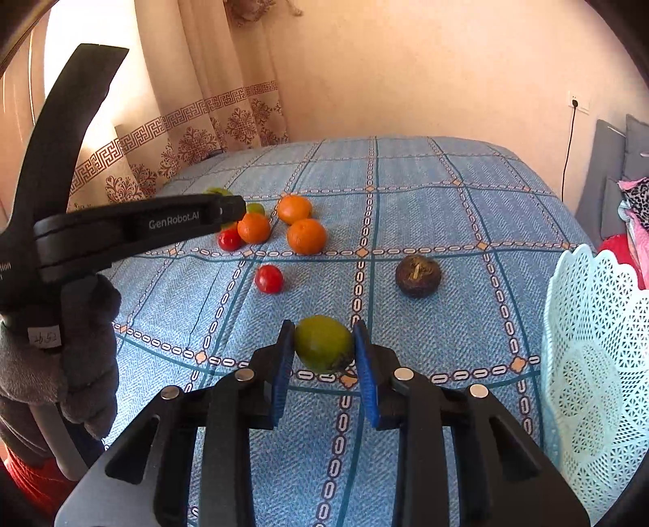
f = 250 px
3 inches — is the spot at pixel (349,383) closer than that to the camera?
No

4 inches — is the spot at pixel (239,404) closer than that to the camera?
Yes

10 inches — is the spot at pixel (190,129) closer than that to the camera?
No

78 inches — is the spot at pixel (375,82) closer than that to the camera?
Yes

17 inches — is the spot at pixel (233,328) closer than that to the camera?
Yes

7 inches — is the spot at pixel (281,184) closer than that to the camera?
No

